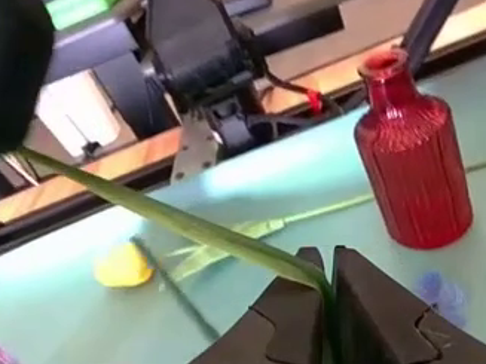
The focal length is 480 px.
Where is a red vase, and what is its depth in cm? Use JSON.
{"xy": [405, 132], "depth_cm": 28.0}
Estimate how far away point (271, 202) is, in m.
0.41
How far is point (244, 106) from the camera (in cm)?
44.8
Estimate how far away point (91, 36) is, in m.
0.66
